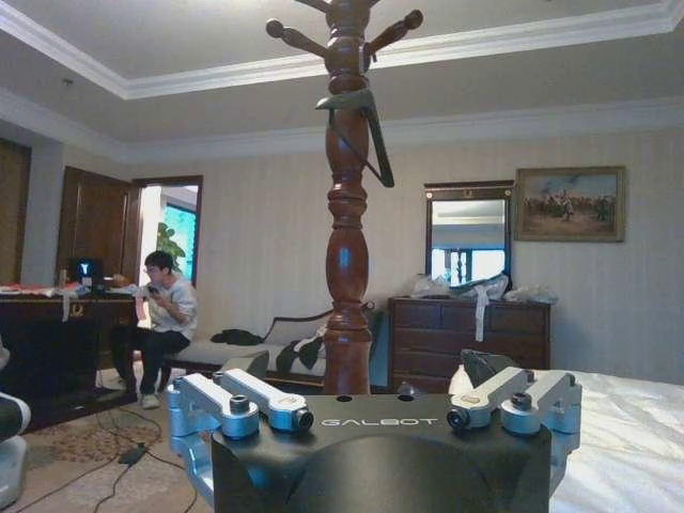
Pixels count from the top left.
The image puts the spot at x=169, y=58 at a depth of 3.17 m.
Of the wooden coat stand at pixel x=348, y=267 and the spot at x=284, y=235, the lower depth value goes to the wooden coat stand at pixel x=348, y=267.
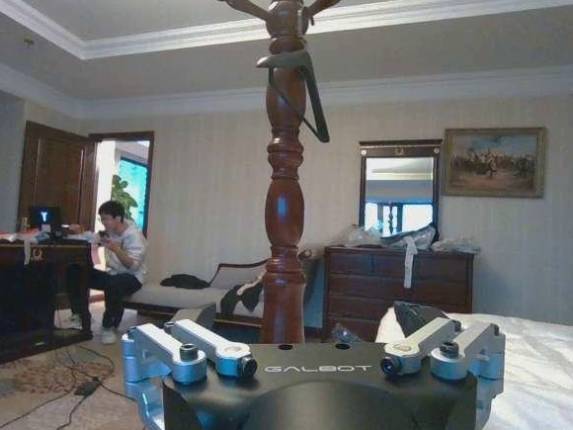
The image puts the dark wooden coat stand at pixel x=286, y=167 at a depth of 0.78 m.
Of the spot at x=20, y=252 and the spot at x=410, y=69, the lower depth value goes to the spot at x=20, y=252.
